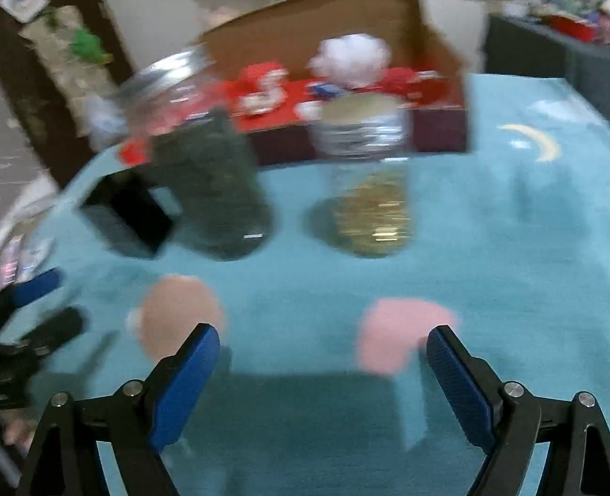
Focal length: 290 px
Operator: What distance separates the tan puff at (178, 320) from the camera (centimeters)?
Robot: 14.1 cm
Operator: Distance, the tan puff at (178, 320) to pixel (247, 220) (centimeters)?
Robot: 7.2 cm
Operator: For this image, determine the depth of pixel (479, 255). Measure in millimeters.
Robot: 136 mm
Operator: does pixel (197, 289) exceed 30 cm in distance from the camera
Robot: no
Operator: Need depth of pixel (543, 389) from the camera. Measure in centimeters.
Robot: 8.1 cm
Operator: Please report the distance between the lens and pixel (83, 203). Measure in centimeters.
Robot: 19.5 cm
